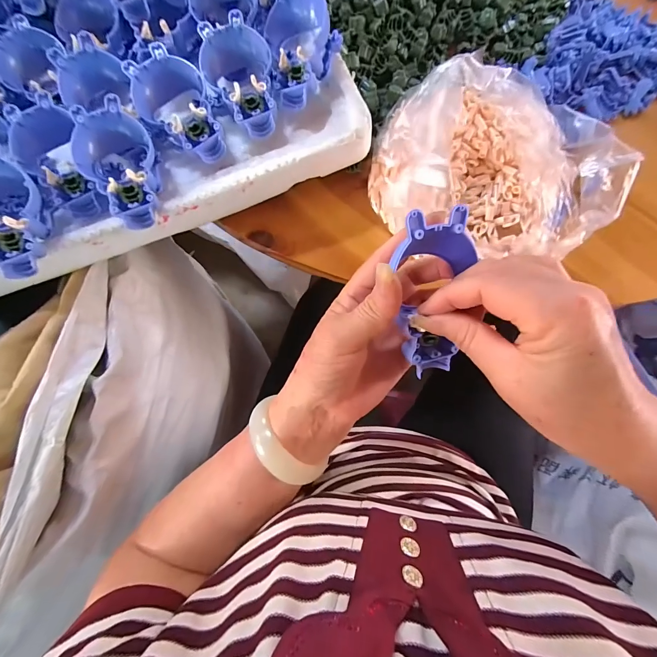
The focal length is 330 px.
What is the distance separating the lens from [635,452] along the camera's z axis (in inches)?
5.70

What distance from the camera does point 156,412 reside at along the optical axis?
13.09 inches

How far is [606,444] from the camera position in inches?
5.63

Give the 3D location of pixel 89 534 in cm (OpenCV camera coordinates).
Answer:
(-20.7, 17.8, 28.4)

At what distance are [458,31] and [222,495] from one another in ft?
1.727

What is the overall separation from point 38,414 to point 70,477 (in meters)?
0.064

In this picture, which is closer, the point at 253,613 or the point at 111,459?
the point at 253,613

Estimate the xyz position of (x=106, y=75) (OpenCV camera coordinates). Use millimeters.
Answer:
(-194, -221, 287)

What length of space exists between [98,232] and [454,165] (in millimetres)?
333

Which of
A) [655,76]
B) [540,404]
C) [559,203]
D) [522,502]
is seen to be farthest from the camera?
[522,502]

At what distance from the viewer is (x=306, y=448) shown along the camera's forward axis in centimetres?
22.6

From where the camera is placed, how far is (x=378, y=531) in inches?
8.12

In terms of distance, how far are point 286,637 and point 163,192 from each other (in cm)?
32.3

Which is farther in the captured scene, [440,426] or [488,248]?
[440,426]

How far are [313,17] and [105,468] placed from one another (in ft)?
1.394

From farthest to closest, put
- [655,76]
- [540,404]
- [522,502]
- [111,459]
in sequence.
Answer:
[522,502] > [655,76] > [111,459] > [540,404]

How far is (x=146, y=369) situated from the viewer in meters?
0.322

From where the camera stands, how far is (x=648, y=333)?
30.38 inches

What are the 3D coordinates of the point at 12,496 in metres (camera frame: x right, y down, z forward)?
(-0.236, 0.125, 0.246)

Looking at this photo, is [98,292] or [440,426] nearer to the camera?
[98,292]

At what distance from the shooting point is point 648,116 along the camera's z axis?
0.373m

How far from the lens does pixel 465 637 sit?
0.498ft

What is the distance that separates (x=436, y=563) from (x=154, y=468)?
0.287 metres
